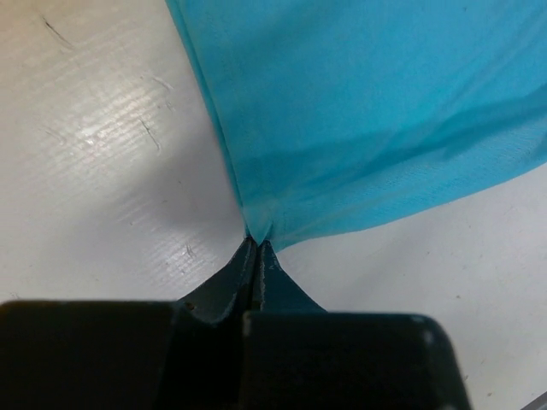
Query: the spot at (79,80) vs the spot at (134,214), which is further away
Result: spot at (134,214)
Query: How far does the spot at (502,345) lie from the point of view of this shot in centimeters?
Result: 27.4
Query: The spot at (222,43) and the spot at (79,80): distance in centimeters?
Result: 6.7
